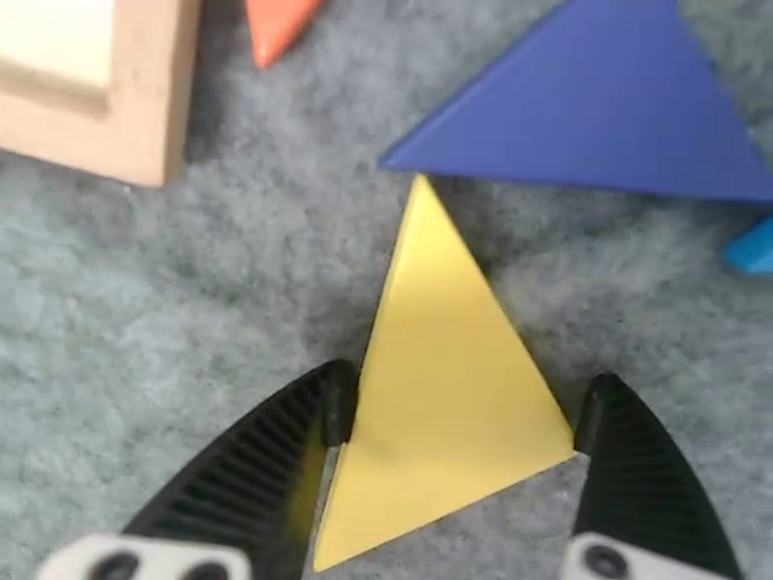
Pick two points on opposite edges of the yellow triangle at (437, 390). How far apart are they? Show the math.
Real span ≈ 4.4 cm
Opposite edges: (363, 371), (569, 426)
Span in pixels = √((569 − 363)² + (426 − 371)²) = 213 px
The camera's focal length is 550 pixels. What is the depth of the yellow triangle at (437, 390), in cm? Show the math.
Distance = focal length × real span ÷ span in pixels = 550 × 4.4 ÷ 213 = 11.4 cm
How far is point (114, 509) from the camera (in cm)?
13.6
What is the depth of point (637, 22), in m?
0.077
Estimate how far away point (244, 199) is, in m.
0.099
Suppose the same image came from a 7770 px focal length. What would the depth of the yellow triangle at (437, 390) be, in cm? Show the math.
Distance = focal length × real span ÷ span in pixels = 7770 × 4.4 ÷ 213 = 160.5 cm
